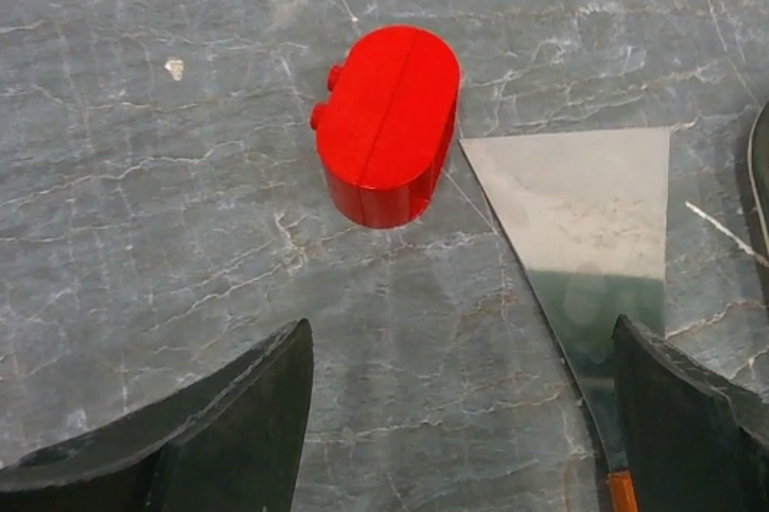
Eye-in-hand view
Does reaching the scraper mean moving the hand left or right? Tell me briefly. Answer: right
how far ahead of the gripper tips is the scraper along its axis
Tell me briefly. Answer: Something like 89 millimetres.
